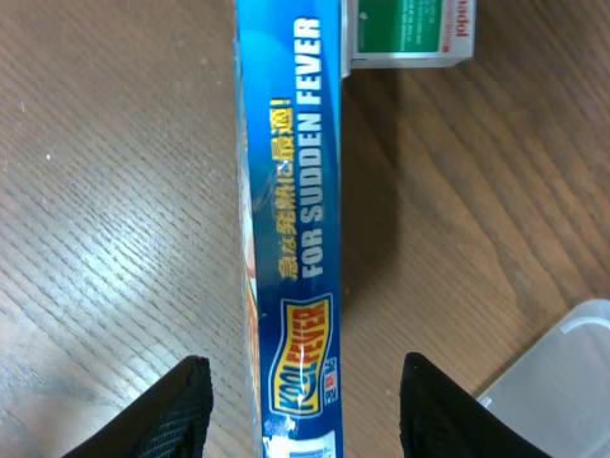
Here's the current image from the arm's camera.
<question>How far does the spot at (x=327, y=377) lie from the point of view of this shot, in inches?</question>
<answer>Roughly 4.4 in</answer>
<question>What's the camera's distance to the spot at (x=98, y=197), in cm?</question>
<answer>Roughly 19.6 cm</answer>
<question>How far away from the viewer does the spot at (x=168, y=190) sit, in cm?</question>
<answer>Roughly 19.9 cm</answer>
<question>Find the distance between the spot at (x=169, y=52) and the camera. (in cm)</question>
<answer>Roughly 18.6 cm</answer>
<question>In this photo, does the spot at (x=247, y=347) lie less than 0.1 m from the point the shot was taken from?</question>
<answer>No</answer>
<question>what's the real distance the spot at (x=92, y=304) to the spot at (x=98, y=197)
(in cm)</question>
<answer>Roughly 5.5 cm</answer>
